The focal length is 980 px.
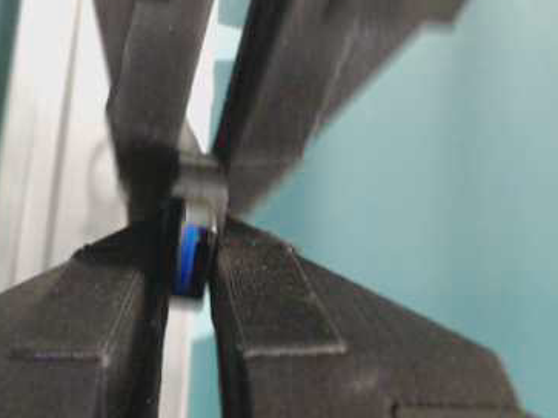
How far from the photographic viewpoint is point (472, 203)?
330 millimetres

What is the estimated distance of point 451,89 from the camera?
342mm

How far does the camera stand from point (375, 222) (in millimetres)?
322

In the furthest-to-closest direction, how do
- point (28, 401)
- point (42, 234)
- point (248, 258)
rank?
point (42, 234)
point (248, 258)
point (28, 401)

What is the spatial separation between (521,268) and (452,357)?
0.246 m

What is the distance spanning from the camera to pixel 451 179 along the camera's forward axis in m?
0.331

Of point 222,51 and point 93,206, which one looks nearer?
point 93,206

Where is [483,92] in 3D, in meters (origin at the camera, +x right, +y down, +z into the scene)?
(0.070, -0.040, 0.343)

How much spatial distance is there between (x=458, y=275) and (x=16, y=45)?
0.515ft

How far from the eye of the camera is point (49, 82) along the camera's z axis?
29.6 cm

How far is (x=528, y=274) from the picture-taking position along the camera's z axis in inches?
12.81

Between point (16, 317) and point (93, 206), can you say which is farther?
point (93, 206)

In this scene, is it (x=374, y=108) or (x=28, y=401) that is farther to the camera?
(x=374, y=108)

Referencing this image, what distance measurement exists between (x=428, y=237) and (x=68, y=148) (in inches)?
4.66

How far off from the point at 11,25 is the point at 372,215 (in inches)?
5.27

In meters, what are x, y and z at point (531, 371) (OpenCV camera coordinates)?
(0.078, 0.050, 0.315)

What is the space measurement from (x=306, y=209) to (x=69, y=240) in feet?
0.259

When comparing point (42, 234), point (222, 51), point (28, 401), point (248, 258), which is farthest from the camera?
point (222, 51)

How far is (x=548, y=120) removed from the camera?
13.54 inches

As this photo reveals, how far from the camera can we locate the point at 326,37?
0.125 metres

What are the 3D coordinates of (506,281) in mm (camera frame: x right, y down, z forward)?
(73, 23, 323)

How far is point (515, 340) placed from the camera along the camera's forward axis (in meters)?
0.317

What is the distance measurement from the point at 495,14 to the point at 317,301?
0.272 metres
